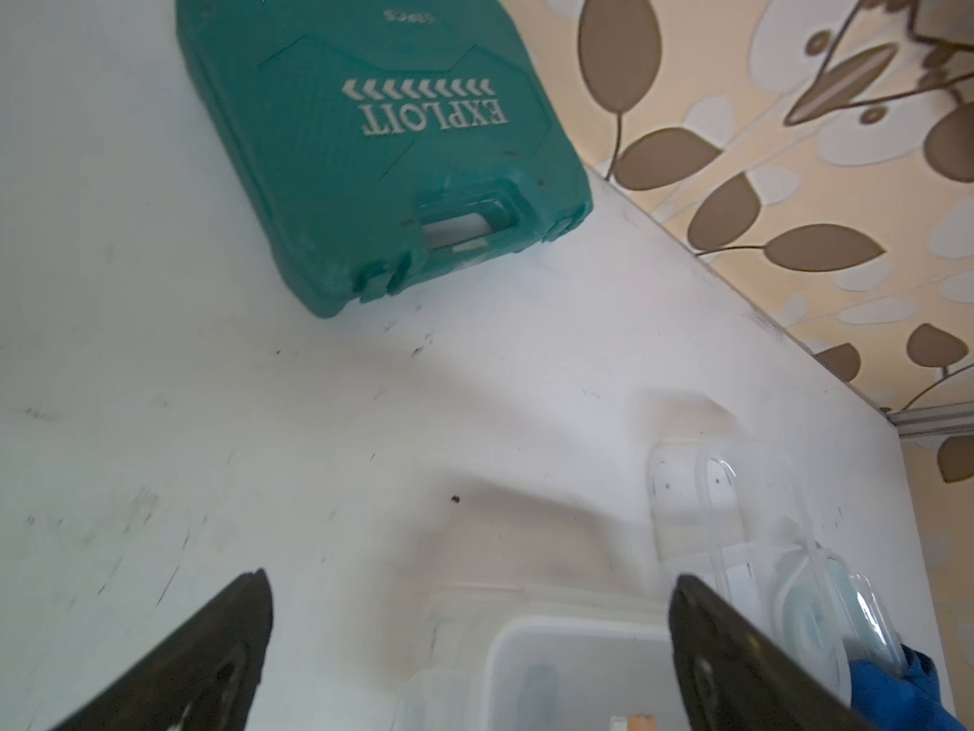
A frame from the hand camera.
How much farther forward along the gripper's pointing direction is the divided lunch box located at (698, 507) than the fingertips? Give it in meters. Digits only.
0.212
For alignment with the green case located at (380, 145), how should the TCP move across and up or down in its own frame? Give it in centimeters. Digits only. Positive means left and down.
+5.2, -8.8
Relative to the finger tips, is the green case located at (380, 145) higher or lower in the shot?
Higher.
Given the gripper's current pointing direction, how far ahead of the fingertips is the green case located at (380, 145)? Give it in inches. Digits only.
8.0
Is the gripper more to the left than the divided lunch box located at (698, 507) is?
Yes.
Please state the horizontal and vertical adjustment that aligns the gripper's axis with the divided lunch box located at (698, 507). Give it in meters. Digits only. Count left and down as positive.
-0.207, +0.185
